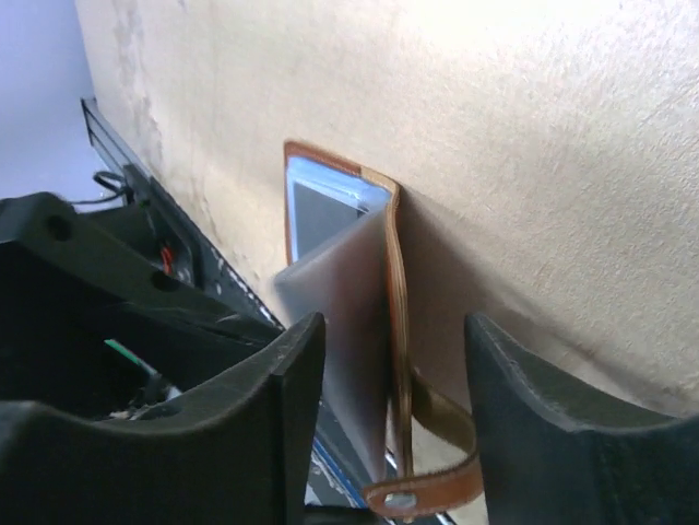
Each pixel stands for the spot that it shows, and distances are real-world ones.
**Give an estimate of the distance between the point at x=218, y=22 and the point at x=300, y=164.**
roughly 11.2 cm

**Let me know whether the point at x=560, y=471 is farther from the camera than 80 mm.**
no

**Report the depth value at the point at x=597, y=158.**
The camera is 11.9 cm from the point at x=597, y=158.

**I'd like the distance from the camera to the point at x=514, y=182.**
Around 14.3 cm.

